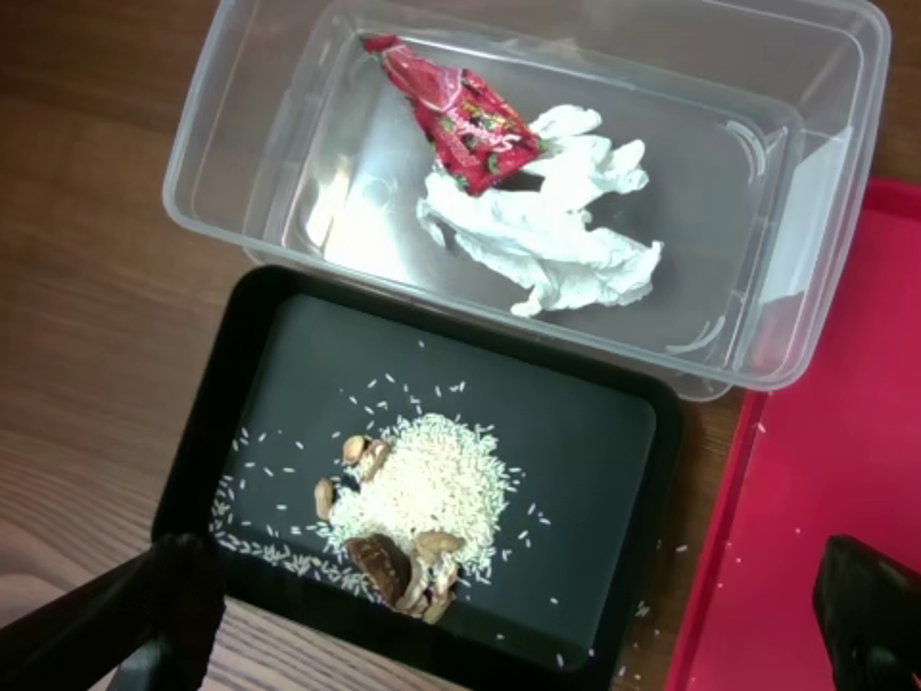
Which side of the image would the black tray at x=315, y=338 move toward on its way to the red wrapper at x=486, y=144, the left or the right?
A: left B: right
B: right
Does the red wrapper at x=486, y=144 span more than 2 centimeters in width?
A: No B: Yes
B: Yes
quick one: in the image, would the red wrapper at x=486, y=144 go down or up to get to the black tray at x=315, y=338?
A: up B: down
B: down
